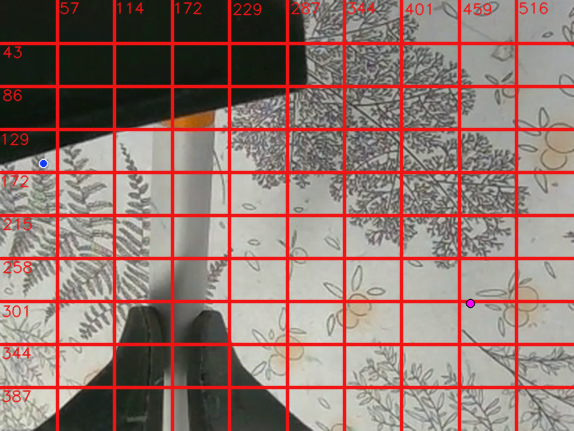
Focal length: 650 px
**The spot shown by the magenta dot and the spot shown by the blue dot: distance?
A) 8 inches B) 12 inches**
A

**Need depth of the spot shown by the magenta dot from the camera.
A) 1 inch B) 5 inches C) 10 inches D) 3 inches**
C

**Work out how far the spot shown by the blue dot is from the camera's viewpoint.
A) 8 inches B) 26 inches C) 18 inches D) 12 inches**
D

